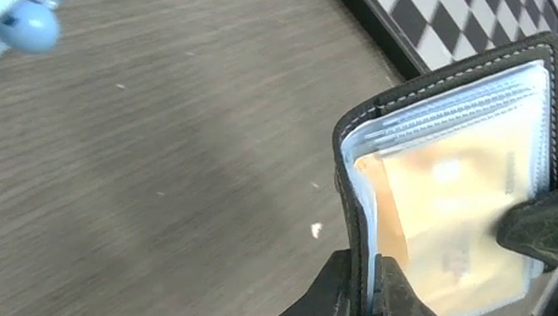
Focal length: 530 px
more remote of the spot at x=522, y=6 and the spot at x=219, y=181: The spot at x=522, y=6
the spot at x=327, y=127 ↔ the spot at x=232, y=101 distance: 0.070 m
camera-to-spot at x=327, y=127 distance: 0.341 m
3D distance between the spot at x=5, y=209 and the spot at x=40, y=308: 0.040 m
the spot at x=5, y=209 or the spot at x=159, y=141 farther away: The spot at x=159, y=141
lens-to-spot at x=40, y=308 distance: 0.216 m
